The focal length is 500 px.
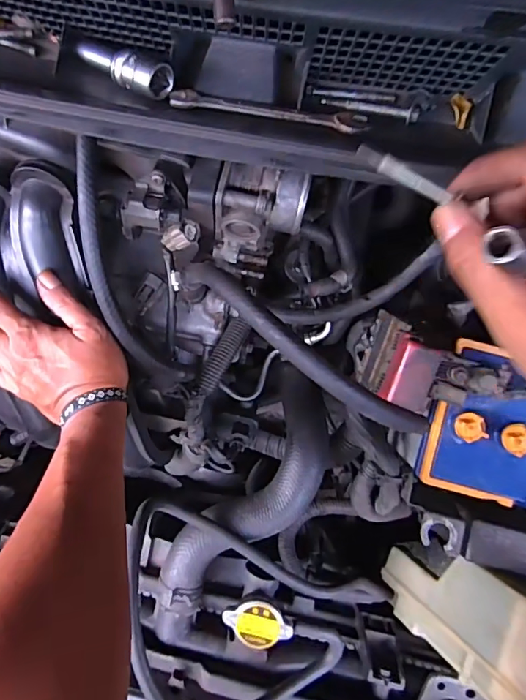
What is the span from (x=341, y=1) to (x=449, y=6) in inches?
2.00

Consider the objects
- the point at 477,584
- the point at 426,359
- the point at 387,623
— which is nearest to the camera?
the point at 426,359

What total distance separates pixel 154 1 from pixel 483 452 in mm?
409

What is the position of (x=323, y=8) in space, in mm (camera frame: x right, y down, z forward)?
(29, -170, 236)

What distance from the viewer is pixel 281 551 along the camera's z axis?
600mm

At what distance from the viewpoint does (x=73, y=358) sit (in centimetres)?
37.4

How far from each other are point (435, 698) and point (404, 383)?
32.7cm

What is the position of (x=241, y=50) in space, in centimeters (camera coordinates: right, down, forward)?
(-1.4, -18.2, 28.6)

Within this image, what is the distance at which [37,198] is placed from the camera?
14.57 inches

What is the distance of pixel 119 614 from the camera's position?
0.894ft

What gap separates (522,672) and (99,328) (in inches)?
16.58

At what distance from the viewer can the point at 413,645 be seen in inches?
22.99

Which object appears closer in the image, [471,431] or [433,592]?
[471,431]

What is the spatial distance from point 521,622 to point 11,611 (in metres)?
0.398

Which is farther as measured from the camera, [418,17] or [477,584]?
[477,584]

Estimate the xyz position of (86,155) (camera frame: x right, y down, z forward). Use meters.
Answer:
(-0.126, -0.139, 0.330)

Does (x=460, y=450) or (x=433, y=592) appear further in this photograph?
(x=433, y=592)

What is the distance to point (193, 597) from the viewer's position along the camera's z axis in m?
0.514

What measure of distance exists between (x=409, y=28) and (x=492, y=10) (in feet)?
0.119

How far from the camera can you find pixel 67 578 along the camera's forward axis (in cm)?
24.9

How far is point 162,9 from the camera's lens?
0.811ft

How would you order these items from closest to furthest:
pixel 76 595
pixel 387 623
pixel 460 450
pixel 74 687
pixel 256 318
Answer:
pixel 74 687 < pixel 76 595 < pixel 256 318 < pixel 460 450 < pixel 387 623

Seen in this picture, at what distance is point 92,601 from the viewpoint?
0.255 metres
